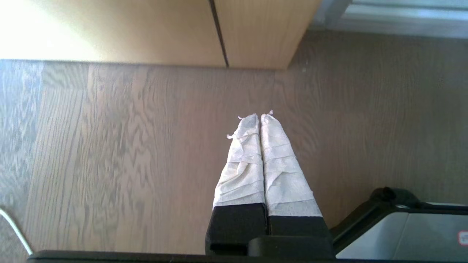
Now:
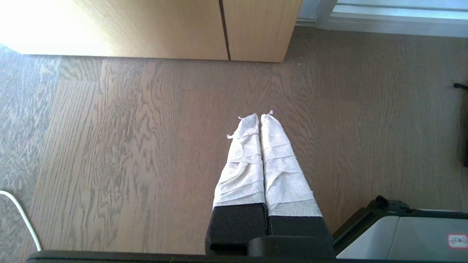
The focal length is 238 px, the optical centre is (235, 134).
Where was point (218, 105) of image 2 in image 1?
[216, 116]
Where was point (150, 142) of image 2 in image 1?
[144, 156]
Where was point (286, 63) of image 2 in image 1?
[290, 70]
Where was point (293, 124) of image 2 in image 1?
[296, 137]
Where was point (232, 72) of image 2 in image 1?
[231, 80]
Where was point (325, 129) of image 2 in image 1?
[330, 143]
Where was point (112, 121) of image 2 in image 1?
[103, 133]
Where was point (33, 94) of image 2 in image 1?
[16, 103]
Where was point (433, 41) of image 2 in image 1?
[455, 44]
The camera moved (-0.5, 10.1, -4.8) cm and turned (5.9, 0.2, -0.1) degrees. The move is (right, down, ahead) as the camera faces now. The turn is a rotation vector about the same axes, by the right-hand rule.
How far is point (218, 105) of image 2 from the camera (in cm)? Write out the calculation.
Match in image 1: (216, 116)
Lens distortion: small
Without the rotation = (216, 116) rotated by (-5.9, -0.2, 0.1) degrees = (215, 141)
Disparity in y = 141 - 105 = 36 px
Pixels from centre = 141 - 134 = 7 px
Depth = (focal length * move down - pixels from centre * move ahead) / disparity = (238 * 10.1 - 7 * (-4.8)) / 36 = (2403.8 - (-33.6)) / 36 = 2437.4 / 36 = 67.7 cm
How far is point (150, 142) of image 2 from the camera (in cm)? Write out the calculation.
Match in image 1: (144, 156)
Lens distortion: small
Without the rotation = (144, 156) rotated by (-5.9, -0.2, 0.1) degrees = (142, 181)
Disparity in y = 181 - 142 = 39 px
Pixels from centre = 181 - 134 = 47 px
Depth = (focal length * move down - pixels from centre * move ahead) / disparity = (238 * 10.1 - 47 * (-4.8)) / 39 = (2403.8 - (-225.6)) / 39 = 2629.4 / 39 = 67.4 cm
